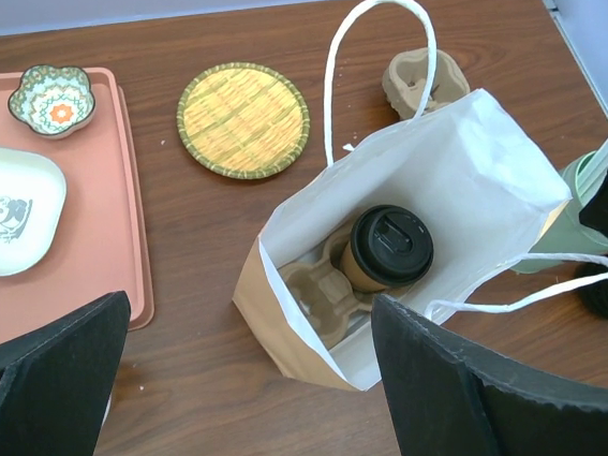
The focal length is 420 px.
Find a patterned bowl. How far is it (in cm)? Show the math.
Location: (52, 100)
Opposite edges: (9, 98), (94, 104)
Size in pixels = √((94 − 9)² + (104 − 98)²) = 85 px
Physical size ≈ 9.9 cm
Distance from the camera = focal length × physical size / size in pixels = 420 × 9.9 / 85 = 48.9 cm
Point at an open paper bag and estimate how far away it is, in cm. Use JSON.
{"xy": [426, 175], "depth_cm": 40.7}
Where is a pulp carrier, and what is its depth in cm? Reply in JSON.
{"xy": [319, 293], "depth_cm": 48.5}
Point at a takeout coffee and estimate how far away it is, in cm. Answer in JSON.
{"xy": [391, 247], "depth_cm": 42.1}
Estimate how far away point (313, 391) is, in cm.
49.1
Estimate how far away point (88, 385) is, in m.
0.114
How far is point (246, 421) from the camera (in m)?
0.471
